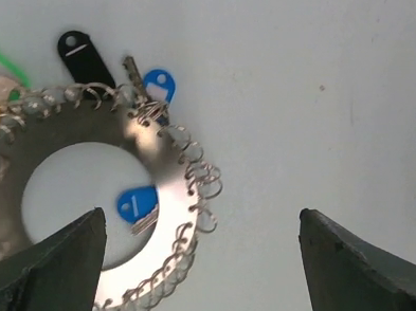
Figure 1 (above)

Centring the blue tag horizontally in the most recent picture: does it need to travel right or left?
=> right
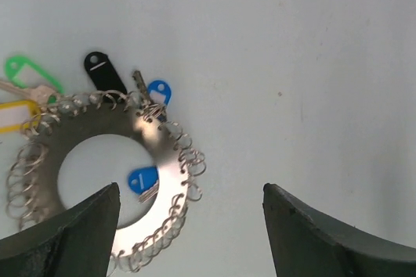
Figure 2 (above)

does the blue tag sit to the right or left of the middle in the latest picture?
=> left
